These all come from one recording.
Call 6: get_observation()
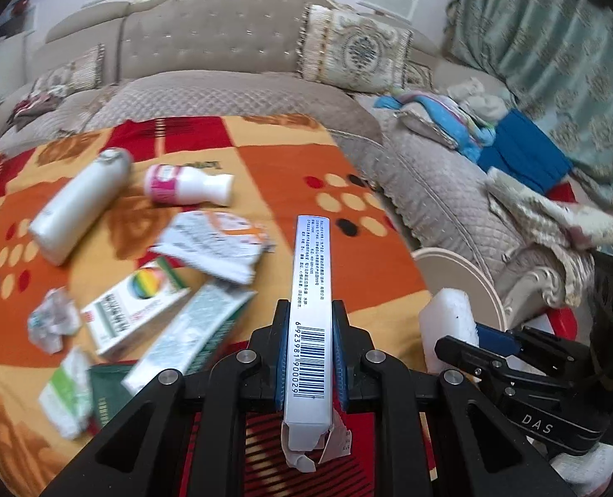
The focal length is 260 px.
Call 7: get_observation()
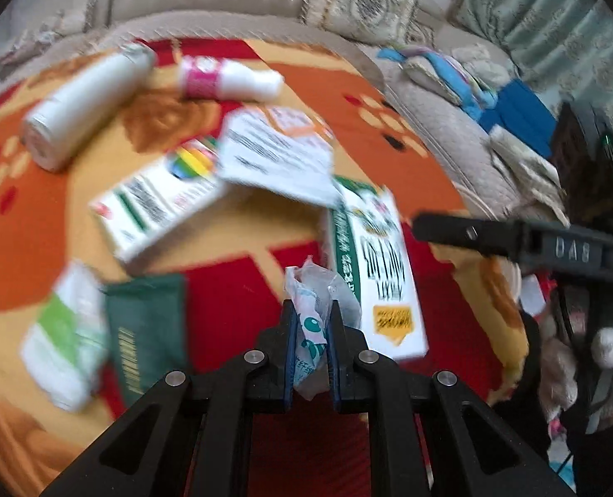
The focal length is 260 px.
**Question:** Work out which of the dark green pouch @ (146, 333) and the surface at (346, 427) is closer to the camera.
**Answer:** the dark green pouch @ (146, 333)

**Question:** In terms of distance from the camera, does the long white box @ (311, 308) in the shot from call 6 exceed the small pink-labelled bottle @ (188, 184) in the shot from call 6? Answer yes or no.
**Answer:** no

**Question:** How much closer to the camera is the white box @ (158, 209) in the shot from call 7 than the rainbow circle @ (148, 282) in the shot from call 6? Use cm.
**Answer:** 6.5 cm

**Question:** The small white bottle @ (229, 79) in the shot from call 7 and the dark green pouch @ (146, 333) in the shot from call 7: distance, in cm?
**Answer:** 23.6 cm

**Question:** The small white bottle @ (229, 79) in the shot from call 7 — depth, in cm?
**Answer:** 20.8 cm

